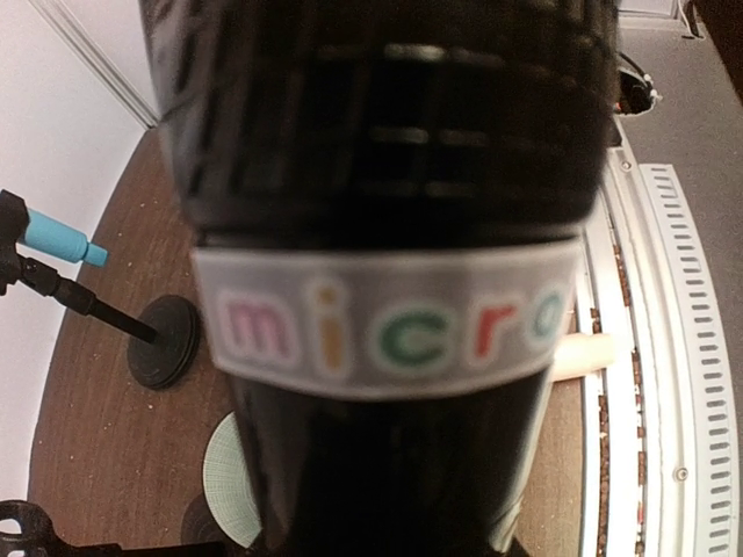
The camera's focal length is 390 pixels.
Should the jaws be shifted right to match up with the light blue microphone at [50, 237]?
No.

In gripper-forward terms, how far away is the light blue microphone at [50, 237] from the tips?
189 millimeters.

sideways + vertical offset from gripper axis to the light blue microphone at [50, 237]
296 millimeters to the left and 23 millimeters up.

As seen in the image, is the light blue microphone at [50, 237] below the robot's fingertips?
No.

